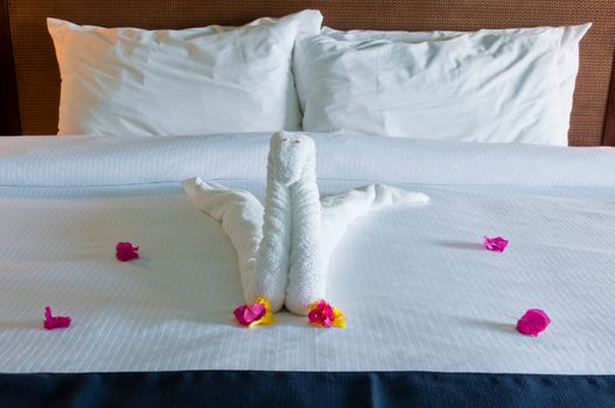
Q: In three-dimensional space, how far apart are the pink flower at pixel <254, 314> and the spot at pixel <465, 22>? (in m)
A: 1.70
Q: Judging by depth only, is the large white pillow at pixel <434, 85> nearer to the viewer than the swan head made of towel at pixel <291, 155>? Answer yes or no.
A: no
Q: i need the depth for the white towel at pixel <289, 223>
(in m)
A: 1.79
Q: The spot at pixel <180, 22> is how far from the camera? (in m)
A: 3.13
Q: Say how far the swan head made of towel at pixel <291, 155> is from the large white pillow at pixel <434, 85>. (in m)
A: 1.09
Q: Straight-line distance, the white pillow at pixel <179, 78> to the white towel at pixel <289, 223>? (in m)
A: 1.12
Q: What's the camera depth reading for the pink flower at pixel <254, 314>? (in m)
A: 1.70
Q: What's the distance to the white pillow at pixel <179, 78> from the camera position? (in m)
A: 2.80
